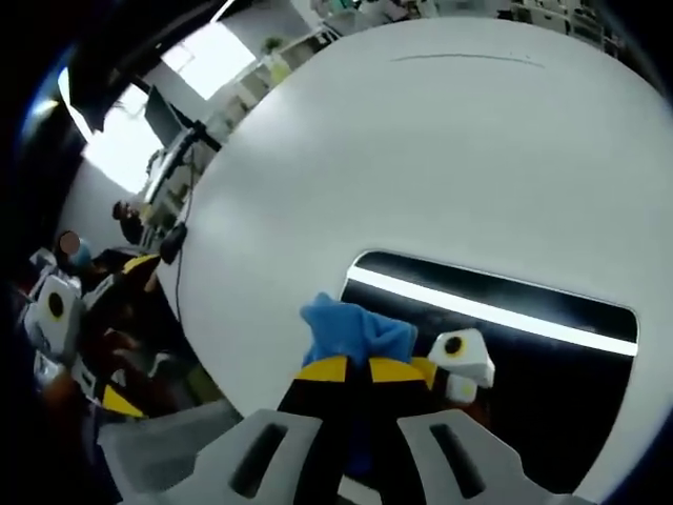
Less than 0.2 m from the camera: is that where the surface at x=487, y=305 is? Answer yes or no.

Yes.

Less than 0.25 m from the camera: is that where the surface at x=217, y=210 is? Answer yes or no.

No.

Less than 0.3 m from the camera: is that where the surface at x=435, y=279 is? Answer yes or no.

Yes.

Less than 0.7 m from the camera: is that where the surface at x=341, y=85 is? Answer yes or no.

Yes.

Less than 7 m from the camera: is that where the surface at x=232, y=103 is? Answer yes or no.

Yes.

